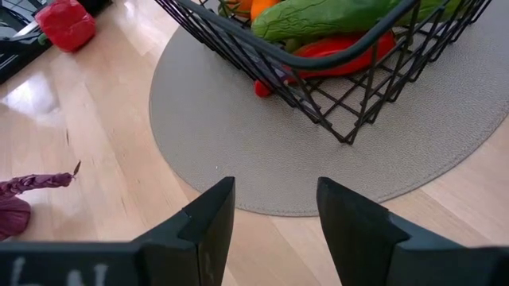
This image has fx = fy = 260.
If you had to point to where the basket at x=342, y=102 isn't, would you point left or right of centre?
left
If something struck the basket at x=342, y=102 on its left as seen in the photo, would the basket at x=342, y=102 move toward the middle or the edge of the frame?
the edge
